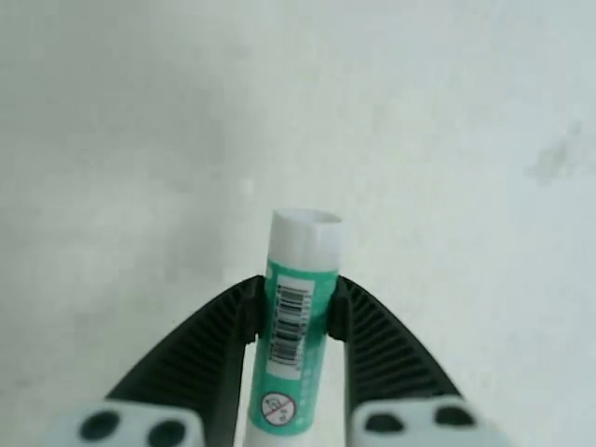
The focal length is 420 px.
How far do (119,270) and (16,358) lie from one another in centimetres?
6.4

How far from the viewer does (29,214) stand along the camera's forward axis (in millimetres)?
176

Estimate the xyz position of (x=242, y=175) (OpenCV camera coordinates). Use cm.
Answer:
(-2.8, -2.1, 17.9)

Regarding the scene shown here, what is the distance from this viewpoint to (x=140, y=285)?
0.613ft

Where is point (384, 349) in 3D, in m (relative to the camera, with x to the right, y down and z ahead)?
(0.018, 0.029, 0.097)

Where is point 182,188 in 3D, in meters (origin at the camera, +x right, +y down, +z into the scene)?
(-0.053, -0.015, 0.179)

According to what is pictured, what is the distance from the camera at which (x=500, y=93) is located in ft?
0.58

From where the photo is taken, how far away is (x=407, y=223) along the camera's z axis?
0.19 metres

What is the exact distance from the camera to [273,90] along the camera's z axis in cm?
17.1

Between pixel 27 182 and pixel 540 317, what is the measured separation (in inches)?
9.41

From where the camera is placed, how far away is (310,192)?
18.3 centimetres

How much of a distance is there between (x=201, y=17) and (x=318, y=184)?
8.0 centimetres

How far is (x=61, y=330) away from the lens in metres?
0.19

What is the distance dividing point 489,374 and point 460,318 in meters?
0.04

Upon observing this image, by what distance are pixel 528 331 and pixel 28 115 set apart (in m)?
0.24

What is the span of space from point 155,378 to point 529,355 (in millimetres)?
191

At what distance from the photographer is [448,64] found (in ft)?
0.57

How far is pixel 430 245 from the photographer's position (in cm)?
19.3
